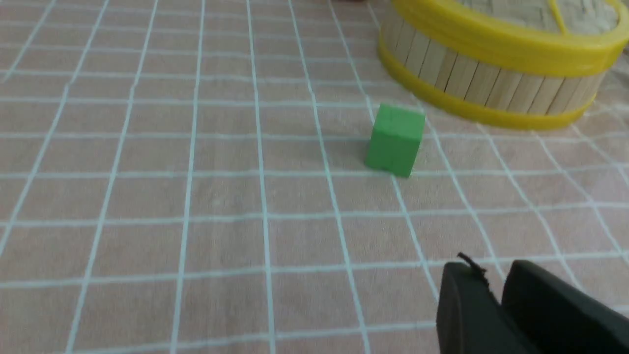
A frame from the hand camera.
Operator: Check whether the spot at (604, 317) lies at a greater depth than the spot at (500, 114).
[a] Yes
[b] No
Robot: b
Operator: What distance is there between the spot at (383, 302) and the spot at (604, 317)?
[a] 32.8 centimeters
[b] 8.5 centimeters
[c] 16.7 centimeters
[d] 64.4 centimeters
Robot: c
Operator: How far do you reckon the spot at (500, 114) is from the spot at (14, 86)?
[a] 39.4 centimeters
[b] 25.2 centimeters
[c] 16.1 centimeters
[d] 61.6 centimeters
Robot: a
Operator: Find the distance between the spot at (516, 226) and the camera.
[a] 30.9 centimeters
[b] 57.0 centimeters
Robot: a
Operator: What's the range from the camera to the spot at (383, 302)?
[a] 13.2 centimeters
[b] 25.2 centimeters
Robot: b
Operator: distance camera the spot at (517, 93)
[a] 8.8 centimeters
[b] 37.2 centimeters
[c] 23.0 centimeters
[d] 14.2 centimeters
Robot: b
